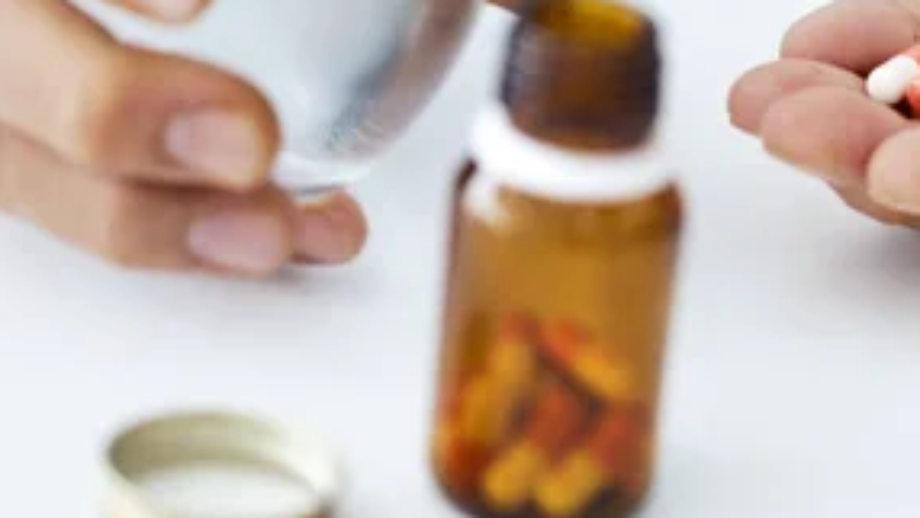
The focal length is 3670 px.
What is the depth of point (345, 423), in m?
0.56
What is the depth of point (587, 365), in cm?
52.5
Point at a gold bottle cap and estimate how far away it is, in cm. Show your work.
Location: (220, 455)
Edges: (110, 481), (336, 500)
Span in pixels = √((336 - 110)² + (500 - 481)²) = 227 px
Real span ≈ 3.3 cm
Depth = focal length × real span / span in pixels = 3670 × 3.3 / 227 = 53.4 cm
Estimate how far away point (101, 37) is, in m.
0.55
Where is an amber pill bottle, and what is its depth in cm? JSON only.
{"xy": [561, 281], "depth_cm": 52.1}
